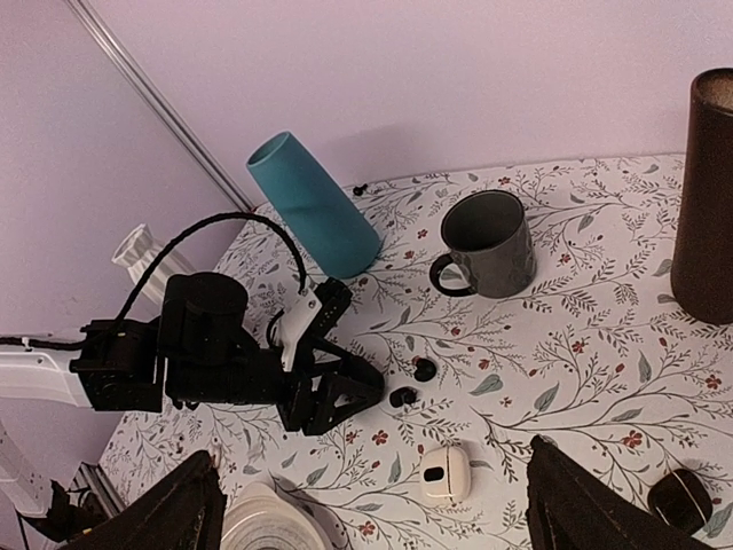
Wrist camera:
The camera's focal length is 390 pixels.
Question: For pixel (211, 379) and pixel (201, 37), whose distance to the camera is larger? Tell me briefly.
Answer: Of pixel (211, 379) and pixel (201, 37), the one sitting further away is pixel (201, 37).

